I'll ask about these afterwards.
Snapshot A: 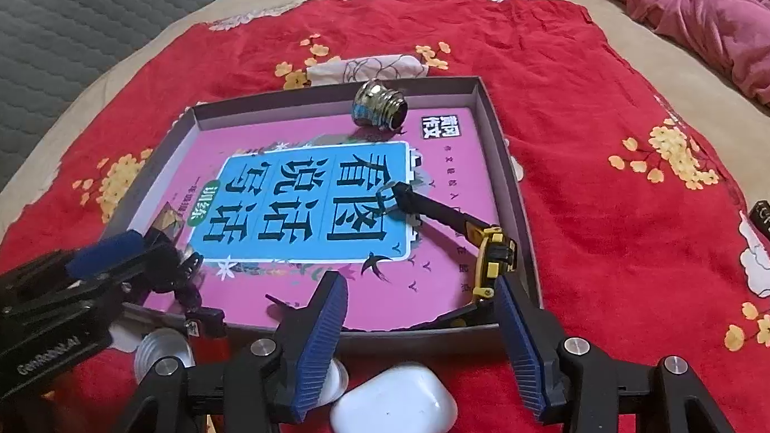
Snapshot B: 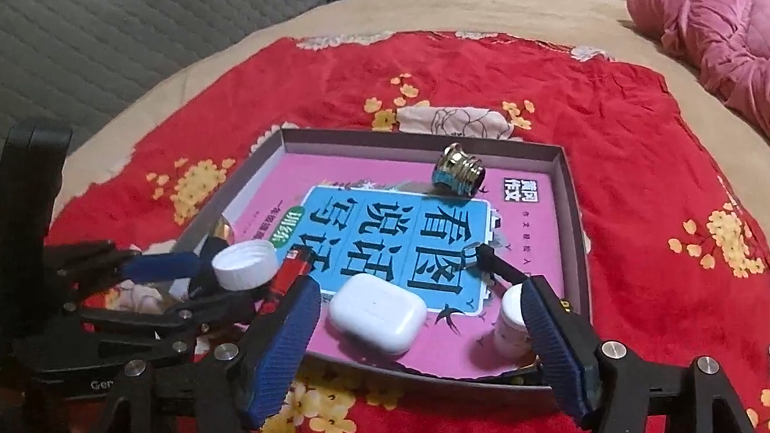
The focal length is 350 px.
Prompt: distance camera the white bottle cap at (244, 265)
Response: 21.1 cm

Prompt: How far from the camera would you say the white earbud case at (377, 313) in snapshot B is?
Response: 19.5 cm

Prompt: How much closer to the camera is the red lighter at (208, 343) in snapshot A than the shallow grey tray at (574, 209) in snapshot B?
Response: 12.0 cm

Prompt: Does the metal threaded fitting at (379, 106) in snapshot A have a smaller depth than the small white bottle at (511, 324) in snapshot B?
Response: no

